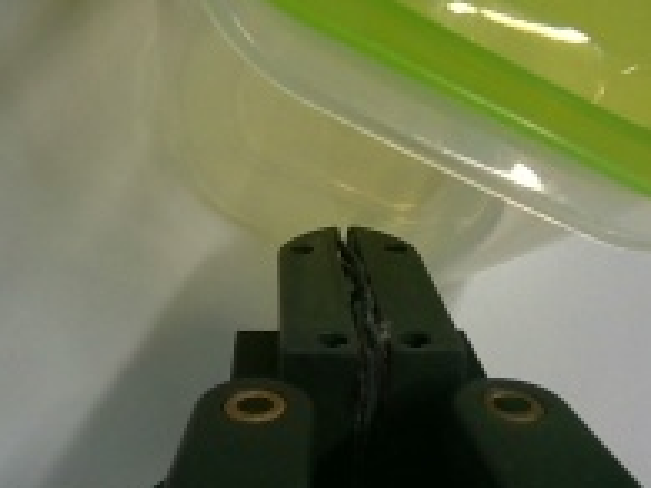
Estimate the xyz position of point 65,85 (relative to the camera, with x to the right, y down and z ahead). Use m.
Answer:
(-0.045, -0.028, 0.124)

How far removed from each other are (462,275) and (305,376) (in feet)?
0.212

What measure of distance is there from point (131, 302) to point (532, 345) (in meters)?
0.072

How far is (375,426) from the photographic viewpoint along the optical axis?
7.7cm

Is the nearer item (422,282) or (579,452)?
(579,452)

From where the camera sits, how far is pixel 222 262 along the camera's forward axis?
0.392 feet

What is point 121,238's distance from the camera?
11.5 cm

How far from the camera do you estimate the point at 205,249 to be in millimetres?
119

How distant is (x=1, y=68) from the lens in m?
0.121

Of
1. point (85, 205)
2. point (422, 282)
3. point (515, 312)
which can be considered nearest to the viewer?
point (422, 282)

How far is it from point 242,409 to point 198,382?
3.9 centimetres

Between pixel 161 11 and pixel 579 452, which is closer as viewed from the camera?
pixel 579 452

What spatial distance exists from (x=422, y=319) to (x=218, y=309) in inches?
1.68

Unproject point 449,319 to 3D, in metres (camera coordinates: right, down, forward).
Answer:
(0.014, 0.009, 0.084)

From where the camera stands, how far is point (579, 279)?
0.146 metres

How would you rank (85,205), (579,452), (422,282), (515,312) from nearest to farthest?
(579,452) → (422,282) → (85,205) → (515,312)

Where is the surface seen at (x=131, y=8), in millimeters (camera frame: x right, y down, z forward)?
(-37, -45, 137)

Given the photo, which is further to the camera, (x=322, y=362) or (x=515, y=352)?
(x=515, y=352)

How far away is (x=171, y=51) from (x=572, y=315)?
0.091 metres

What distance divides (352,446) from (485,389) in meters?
0.015

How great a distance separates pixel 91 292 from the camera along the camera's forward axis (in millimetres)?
109

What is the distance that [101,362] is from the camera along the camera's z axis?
105 millimetres

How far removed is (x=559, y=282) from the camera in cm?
14.4
